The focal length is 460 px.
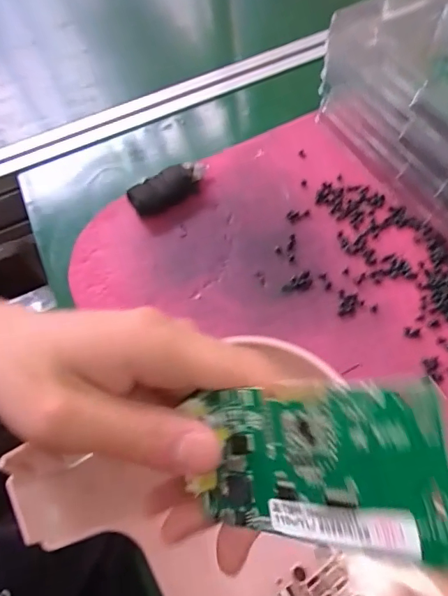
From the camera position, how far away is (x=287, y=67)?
1.636 ft

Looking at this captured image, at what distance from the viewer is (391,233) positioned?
35.5 centimetres

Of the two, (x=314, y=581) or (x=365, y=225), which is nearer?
(x=314, y=581)

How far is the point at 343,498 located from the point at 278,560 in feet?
0.474

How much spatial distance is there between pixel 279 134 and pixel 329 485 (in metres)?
0.359

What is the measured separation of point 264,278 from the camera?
0.343 meters

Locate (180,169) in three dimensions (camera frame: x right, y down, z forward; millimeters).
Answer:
(-37, -110, 393)

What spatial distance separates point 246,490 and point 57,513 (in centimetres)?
15.7

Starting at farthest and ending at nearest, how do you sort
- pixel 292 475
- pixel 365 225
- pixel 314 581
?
pixel 365 225 → pixel 314 581 → pixel 292 475

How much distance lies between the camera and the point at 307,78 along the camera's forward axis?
19.44 inches

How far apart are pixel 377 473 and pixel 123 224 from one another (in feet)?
1.020

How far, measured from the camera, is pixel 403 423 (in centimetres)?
11.7

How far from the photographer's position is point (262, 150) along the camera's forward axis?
0.417 meters

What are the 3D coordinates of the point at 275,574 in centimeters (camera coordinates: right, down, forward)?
(2.8, 14.9, 24.3)

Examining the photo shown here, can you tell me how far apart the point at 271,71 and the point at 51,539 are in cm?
47.3

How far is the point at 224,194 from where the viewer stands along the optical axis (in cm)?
39.7

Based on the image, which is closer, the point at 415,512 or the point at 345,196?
the point at 415,512

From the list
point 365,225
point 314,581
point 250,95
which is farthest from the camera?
point 250,95

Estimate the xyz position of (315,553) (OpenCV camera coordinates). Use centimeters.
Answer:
(5.0, 13.9, 24.4)

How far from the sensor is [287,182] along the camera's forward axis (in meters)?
0.392

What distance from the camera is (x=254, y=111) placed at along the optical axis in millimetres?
508

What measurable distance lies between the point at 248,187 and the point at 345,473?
305mm

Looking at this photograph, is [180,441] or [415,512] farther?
[180,441]
